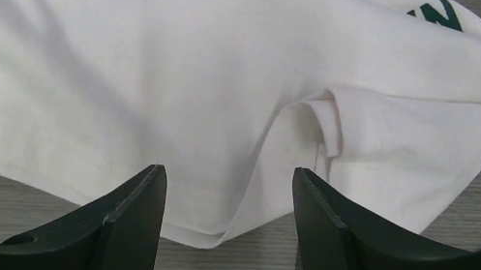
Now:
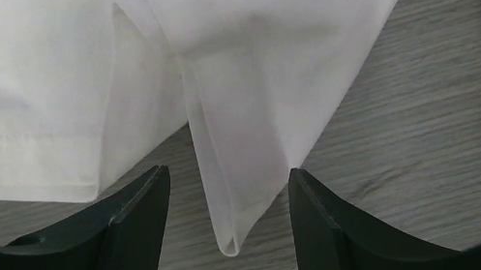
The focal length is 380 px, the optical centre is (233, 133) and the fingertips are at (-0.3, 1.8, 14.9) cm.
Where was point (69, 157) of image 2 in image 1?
[195, 204]
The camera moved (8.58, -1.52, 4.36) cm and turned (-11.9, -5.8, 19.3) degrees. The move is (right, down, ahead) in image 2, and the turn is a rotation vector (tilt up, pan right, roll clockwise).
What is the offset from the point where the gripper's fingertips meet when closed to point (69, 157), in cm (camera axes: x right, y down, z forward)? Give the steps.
In image 1: (195, 204)
Lens distortion: small
Corrected for the turn = (195, 204) rotated by (11.9, 5.8, -19.3) degrees = (245, 128)
Disparity in x = 245 - 69 = 176 px
Pixels from centre = 245 - 233 = 12 px
Depth = (focal length * move right - pixels from centre * move ahead) / disparity = (380 * 8.58 - 12 * 4.36) / 176 = (3260.4 - 52.32) / 176 = 3208.08 / 176 = 18.2 cm
Right of the camera = (x - centre x) * depth / focal length = (69 - 233) * 18.2 / 380 = -7.9 cm
Down from the camera = (y - centre y) * depth / focal length = (157 - 133) * 18.2 / 380 = 1.1 cm
Offset = (right, down, depth) - fingertips = (-7.9, 1.1, 18.2) - (-0.3, 1.8, 14.9) = (-7.6, -0.7, 3.3) cm
Between the fingers? no
